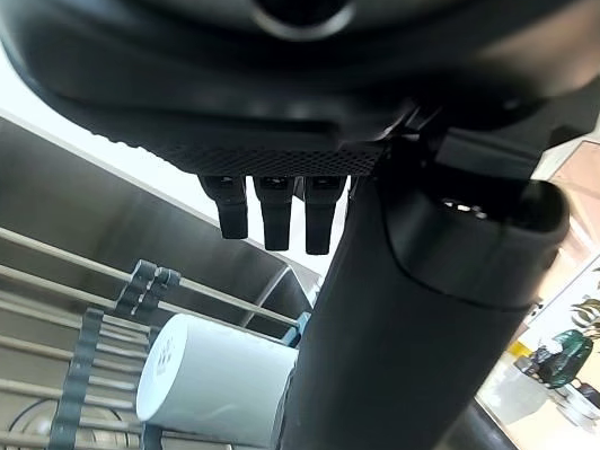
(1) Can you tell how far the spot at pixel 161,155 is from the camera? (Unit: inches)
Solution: Its depth is about 2.9 in.
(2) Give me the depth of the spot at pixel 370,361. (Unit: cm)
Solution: It's 6.6 cm away.
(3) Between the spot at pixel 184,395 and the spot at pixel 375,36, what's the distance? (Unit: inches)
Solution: roughly 9.3 in
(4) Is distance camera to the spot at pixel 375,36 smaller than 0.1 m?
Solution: yep
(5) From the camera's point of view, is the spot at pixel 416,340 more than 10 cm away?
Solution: nope
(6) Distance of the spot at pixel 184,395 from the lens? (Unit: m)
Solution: That's 0.219 m.
